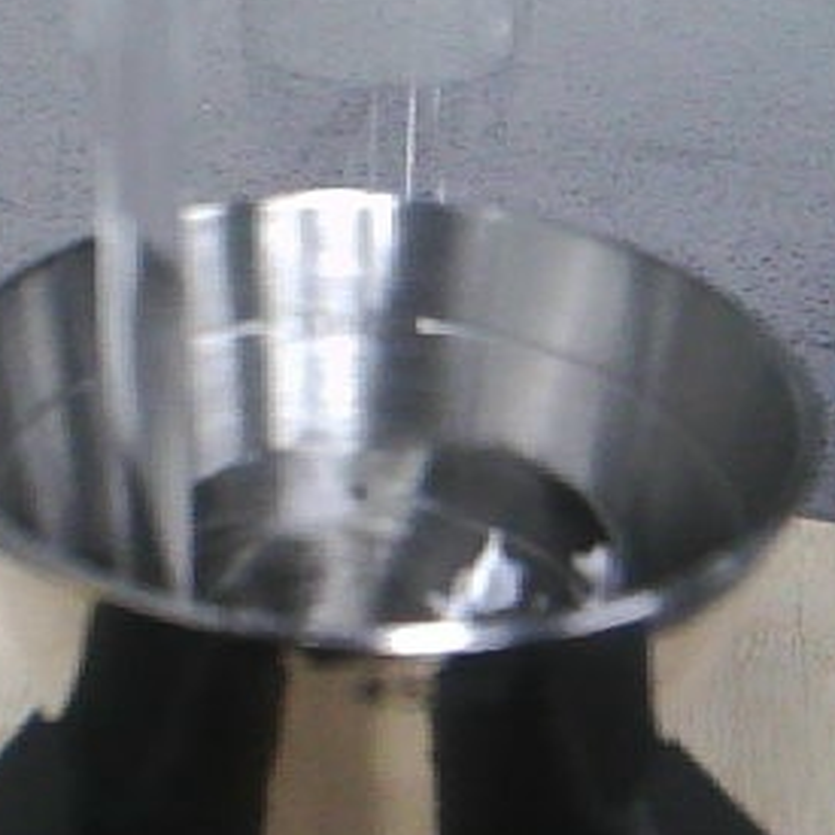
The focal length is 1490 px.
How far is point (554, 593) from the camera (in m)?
0.102
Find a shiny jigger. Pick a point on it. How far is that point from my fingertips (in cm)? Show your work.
Where the fingertips would meet: at (339, 728), depth ~ 11.6 cm
Shiny jigger: at (496, 441), depth ~ 10.5 cm
Ahead = object depth - fingertip depth = 10.5 - 11.6 = -1.1 cm
Right of the fingertips ~ 1.1 cm
Down from the fingertips ~ -2.3 cm
Straight-line distance = sqrt(ahead**2 + right**2 + down**2) = sqrt((-1.1)**2 + 1.1**2 + (-2.3)**2) = 2.8 cm
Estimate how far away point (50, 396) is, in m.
0.095
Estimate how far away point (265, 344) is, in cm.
10.5
